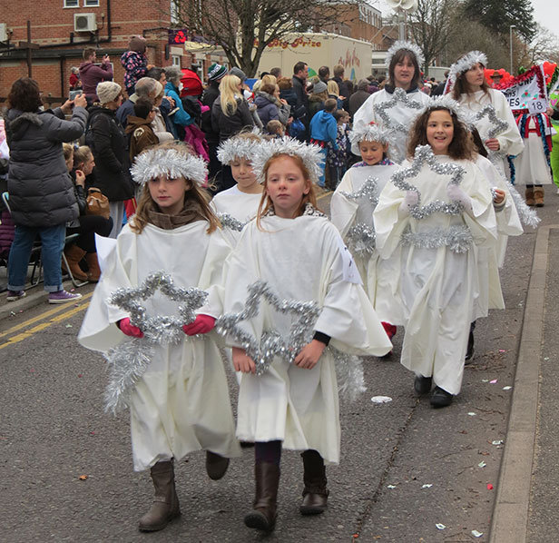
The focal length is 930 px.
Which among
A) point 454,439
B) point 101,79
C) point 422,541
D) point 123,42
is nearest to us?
point 422,541

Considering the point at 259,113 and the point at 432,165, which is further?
the point at 259,113

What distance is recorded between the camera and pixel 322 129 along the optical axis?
57.0 feet

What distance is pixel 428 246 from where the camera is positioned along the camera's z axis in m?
5.96

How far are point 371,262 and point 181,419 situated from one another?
9.57 feet

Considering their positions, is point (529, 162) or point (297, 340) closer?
point (297, 340)

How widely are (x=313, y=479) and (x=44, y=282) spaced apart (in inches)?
231

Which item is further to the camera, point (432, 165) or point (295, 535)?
point (432, 165)

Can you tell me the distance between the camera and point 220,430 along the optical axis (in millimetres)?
4273

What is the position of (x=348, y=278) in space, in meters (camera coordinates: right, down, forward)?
(0.30, 0.03, 4.07)

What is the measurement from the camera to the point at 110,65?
610 inches

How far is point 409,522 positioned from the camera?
4.21m

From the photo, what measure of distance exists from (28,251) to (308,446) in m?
5.97

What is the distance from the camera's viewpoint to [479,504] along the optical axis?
4391 millimetres

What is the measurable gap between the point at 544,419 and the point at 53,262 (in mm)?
5527

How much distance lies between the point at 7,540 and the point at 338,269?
1.90 meters

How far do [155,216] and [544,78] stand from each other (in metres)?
11.0

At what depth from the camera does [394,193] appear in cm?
611

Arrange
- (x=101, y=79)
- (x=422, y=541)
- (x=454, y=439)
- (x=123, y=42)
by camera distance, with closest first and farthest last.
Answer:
(x=422, y=541) → (x=454, y=439) → (x=101, y=79) → (x=123, y=42)

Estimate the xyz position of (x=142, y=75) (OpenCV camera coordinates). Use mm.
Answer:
(-1924, -2736, 13055)

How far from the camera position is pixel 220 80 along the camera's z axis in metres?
13.8

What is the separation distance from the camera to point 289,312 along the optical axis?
406 cm

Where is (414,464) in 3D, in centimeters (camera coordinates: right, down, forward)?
(71, 102, 493)
